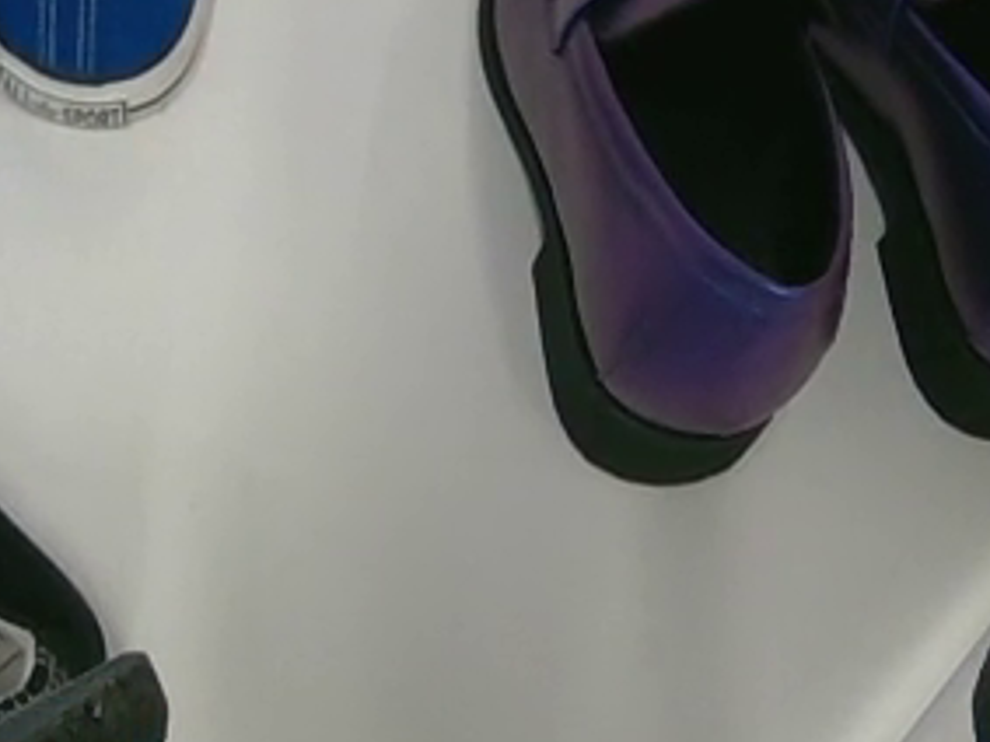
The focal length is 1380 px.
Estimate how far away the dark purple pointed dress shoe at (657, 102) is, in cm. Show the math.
Physical span ≈ 10.3 cm
Endpoints: (513, 133), (815, 70)
Span in the image = √((815 - 513)² + (133 - 70)²) = 309 px
Distance from the camera = focal length × physical span / span in the image = 1380 × 10.3 / 309 = 46.0 cm
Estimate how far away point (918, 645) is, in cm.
46.5
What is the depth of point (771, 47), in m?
0.430
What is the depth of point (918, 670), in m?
0.462
